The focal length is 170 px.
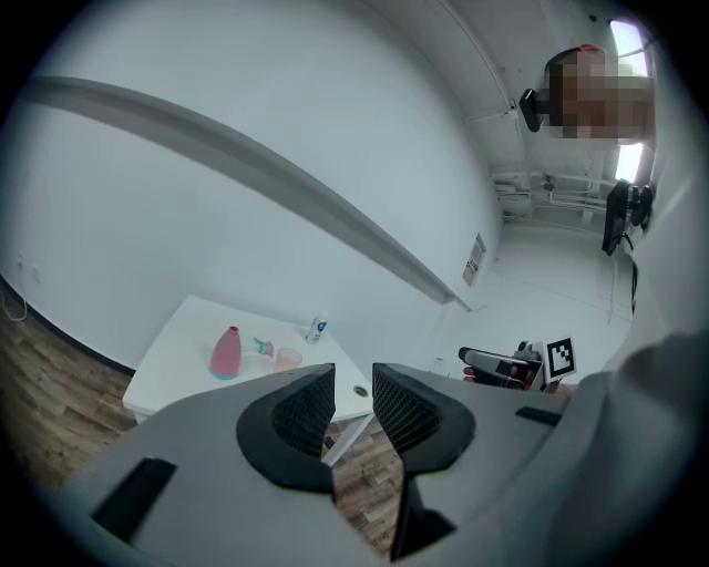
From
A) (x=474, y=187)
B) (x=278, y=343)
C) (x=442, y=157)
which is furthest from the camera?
(x=474, y=187)

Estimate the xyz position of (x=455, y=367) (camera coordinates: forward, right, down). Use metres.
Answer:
(2.050, 1.422, 1.224)

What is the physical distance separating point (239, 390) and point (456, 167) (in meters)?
1.871

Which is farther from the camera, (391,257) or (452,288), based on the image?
(452,288)

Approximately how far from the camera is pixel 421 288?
160.6cm

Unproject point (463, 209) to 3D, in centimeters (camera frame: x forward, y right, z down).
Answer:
(142.3, 106.1, -72.5)

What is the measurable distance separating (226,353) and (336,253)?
2.621ft

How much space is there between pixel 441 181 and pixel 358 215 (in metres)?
0.825

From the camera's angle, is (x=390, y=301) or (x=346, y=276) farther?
(x=390, y=301)

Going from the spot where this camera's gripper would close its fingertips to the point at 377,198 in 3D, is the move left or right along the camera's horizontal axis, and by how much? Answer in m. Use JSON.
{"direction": "right", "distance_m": 0.108}

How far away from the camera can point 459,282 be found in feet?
5.624

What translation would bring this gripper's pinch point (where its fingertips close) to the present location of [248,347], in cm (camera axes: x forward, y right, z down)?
(44.5, -42.6, 19.7)

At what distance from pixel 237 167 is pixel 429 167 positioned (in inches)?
48.55

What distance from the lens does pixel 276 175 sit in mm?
726

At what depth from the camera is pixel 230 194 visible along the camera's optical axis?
0.641 meters

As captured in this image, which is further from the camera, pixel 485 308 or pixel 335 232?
pixel 485 308

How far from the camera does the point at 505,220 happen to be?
220.1 centimetres

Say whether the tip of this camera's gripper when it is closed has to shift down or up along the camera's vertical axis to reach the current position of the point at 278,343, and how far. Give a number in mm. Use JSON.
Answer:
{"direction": "down", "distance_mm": 225}

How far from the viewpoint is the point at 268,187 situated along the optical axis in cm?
72.6

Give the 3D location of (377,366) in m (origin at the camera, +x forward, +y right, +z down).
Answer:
(0.106, 0.014, 0.057)

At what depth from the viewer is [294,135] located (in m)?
0.576

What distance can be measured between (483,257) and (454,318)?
3.134ft

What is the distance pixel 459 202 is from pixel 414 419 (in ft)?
5.888

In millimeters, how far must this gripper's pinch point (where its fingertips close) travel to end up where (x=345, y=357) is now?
853

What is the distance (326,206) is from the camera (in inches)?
35.96

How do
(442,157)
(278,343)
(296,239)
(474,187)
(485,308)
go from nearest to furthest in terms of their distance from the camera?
1. (278,343)
2. (296,239)
3. (442,157)
4. (474,187)
5. (485,308)

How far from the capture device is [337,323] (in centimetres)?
118.1
